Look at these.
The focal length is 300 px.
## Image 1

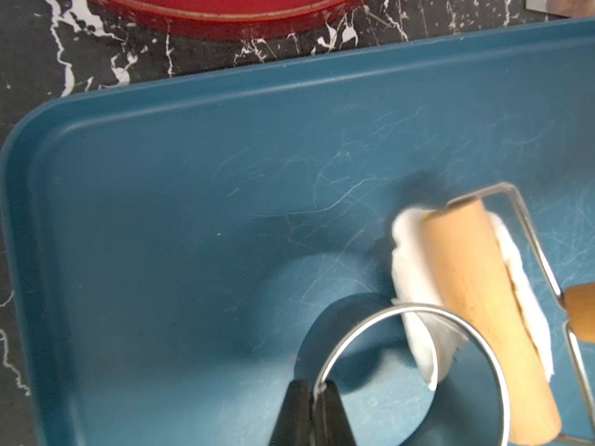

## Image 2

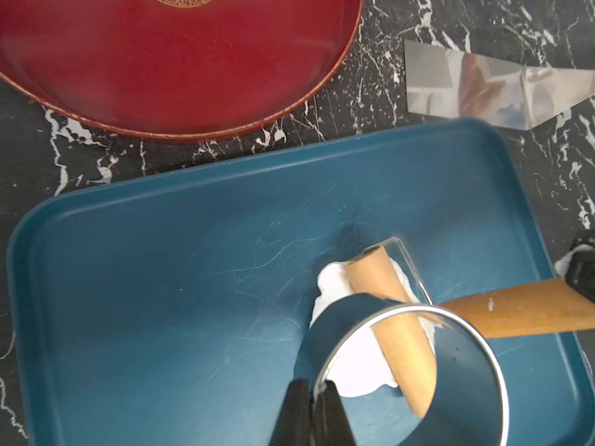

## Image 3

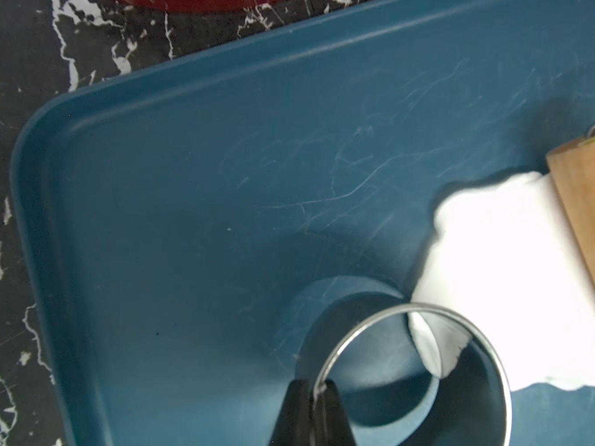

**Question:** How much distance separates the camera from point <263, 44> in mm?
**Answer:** approximately 136 millimeters

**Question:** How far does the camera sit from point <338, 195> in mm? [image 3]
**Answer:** approximately 138 millimeters

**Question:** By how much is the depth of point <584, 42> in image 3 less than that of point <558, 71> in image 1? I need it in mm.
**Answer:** 46 millimeters

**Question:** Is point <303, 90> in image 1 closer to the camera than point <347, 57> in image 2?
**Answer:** yes

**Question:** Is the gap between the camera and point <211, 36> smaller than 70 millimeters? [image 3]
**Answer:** no

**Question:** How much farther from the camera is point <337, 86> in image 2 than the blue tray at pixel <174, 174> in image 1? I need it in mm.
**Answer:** 103 millimeters

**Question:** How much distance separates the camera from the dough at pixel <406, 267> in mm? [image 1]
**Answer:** approximately 151 millimeters

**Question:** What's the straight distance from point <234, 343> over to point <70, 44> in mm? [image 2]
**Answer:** approximately 232 millimeters

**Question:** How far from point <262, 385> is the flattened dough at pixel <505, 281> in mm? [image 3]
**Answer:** approximately 120 millimeters

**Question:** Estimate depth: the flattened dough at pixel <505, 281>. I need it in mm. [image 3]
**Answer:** approximately 129 millimeters

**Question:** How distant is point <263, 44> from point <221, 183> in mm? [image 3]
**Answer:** approximately 62 millimeters

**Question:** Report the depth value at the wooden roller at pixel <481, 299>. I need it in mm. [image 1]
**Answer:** approximately 135 millimeters

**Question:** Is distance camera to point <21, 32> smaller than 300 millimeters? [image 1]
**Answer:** yes

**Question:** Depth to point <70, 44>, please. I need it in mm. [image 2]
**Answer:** approximately 225 millimeters

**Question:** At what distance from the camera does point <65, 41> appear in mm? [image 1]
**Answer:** approximately 161 millimeters

